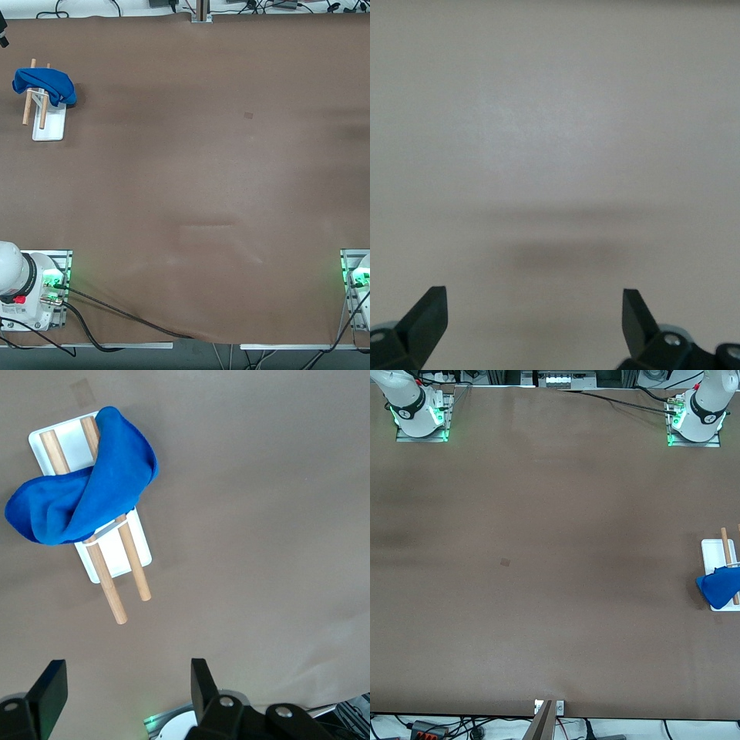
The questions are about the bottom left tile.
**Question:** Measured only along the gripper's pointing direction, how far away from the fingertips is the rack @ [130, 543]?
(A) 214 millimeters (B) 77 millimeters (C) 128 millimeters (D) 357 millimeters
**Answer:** A

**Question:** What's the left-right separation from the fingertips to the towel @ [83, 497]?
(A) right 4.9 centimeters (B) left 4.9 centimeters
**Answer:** B

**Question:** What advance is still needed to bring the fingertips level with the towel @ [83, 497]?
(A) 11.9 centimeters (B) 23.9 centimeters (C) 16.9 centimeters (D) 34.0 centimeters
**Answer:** A

